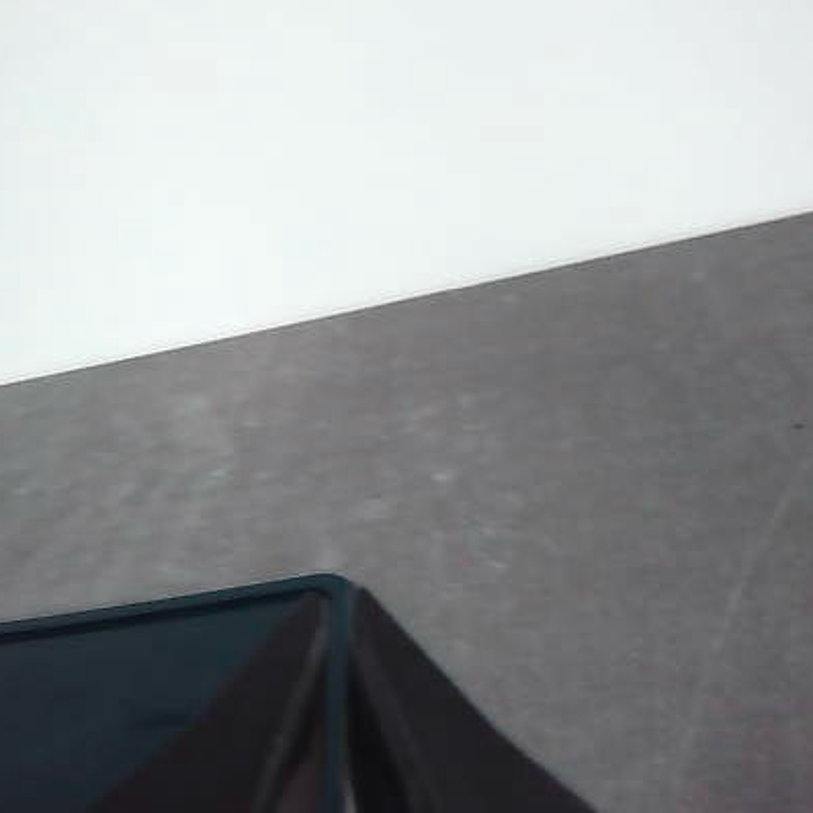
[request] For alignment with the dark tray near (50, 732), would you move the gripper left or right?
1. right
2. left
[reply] 2
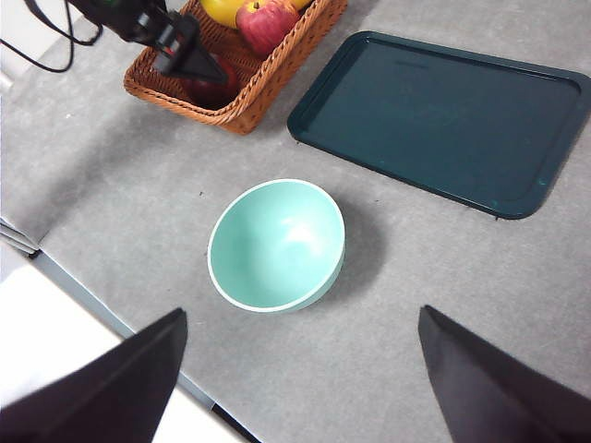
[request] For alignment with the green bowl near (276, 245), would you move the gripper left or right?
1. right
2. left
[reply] 2
